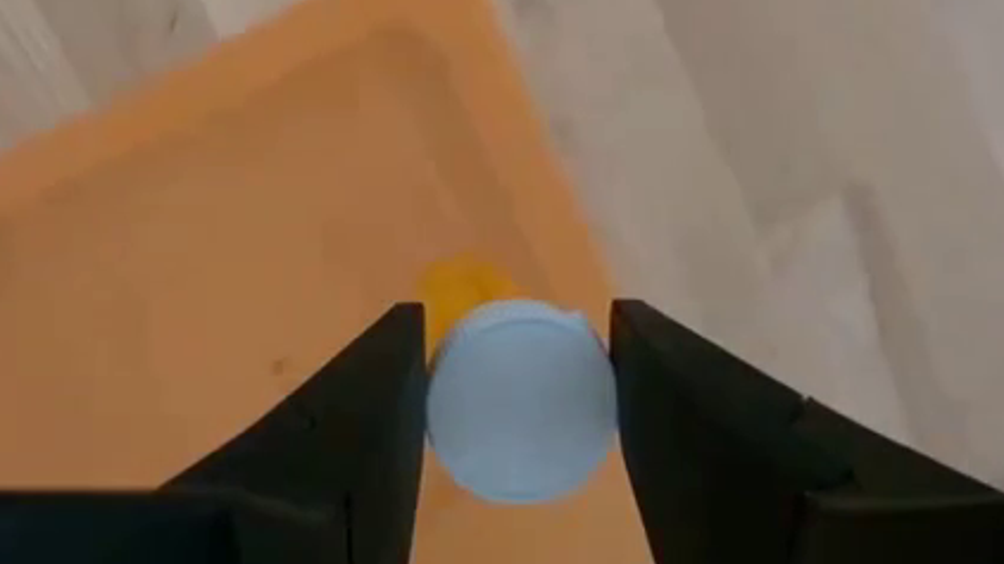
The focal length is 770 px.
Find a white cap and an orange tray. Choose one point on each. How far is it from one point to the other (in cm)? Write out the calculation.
White cap: pixel (522, 381), depth ~ 9.9 cm
Orange tray: pixel (51, 324), depth ~ 26.1 cm
Offset in the image plane ~ 14.4 cm
Depth offset = 26.1 - 9.9 = 16.2 cm
Total distance = sqrt(offset in the image plane**2 + depth offset**2) = sqrt(14.4**2 + 16.2**2) = 21.7 cm
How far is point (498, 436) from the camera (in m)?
0.10
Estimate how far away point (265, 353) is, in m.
0.27
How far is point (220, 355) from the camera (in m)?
0.27
